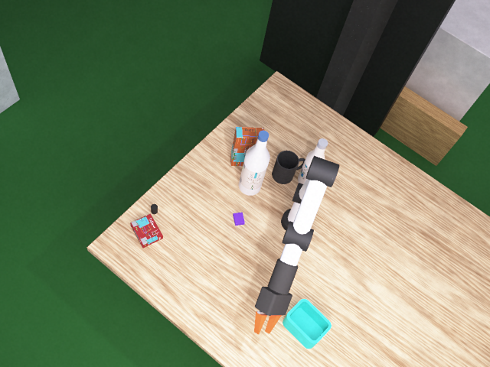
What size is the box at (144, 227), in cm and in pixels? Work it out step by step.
Physical span ≈ 8.9 cm
Opposite edges: (140, 217), (152, 242)
Span in the image = sqrt((152 - 140)^2 + (242 - 217)^2) = 28 px
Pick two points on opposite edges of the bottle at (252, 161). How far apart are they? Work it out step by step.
Physical span ≈ 7.3 cm
Opposite edges: (244, 160), (267, 165)
Span in the image = sqrt((267 - 244)^2 + (165 - 160)^2) = 24 px
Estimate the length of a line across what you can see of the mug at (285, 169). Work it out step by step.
Physical span ≈ 11.3 cm
Opposite edges: (279, 183), (294, 153)
Span in the image = sqrt((294 - 279)^2 + (183 - 153)^2) = 34 px
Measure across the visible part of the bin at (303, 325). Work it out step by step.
Physical span ≈ 10.2 cm
Opposite edges: (294, 336), (318, 311)
Span in the image = sqrt((318 - 294)^2 + (336 - 311)^2) = 35 px
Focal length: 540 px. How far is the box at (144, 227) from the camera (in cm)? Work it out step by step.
Depth = focal length * physical span / span in the image = 540 * 8.9 / 28 = 171.6 cm
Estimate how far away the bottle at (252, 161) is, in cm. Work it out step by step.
Depth = focal length * physical span / span in the image = 540 * 7.3 / 24 = 164.2 cm
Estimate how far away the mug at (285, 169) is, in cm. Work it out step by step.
Depth = focal length * physical span / span in the image = 540 * 11.3 / 34 = 179.5 cm
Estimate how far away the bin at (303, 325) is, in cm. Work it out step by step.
Depth = focal length * physical span / span in the image = 540 * 10.2 / 35 = 157.4 cm
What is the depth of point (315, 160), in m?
1.262
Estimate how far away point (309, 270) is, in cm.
169.4
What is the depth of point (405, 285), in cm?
171.0
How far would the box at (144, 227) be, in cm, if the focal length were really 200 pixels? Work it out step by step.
Depth = focal length * physical span / span in the image = 200 * 8.9 / 28 = 63.6 cm
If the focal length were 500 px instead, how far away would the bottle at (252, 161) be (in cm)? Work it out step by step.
Depth = focal length * physical span / span in the image = 500 * 7.3 / 24 = 152.1 cm
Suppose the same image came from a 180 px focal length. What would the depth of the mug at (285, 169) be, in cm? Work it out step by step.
Depth = focal length * physical span / span in the image = 180 * 11.3 / 34 = 59.8 cm
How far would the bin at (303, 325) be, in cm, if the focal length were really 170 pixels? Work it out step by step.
Depth = focal length * physical span / span in the image = 170 * 10.2 / 35 = 49.5 cm
